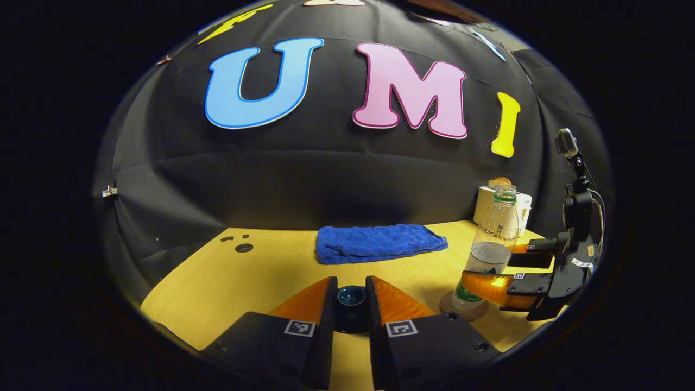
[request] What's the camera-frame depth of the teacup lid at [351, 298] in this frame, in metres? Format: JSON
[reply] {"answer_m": 0.116}
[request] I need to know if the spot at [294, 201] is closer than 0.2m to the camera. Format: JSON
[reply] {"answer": false}
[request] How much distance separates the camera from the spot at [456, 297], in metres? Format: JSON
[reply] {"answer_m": 0.178}
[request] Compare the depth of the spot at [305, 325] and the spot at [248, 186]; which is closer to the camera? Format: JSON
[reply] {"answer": "spot at [305, 325]"}
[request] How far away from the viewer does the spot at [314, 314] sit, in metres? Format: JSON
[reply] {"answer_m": 0.080}
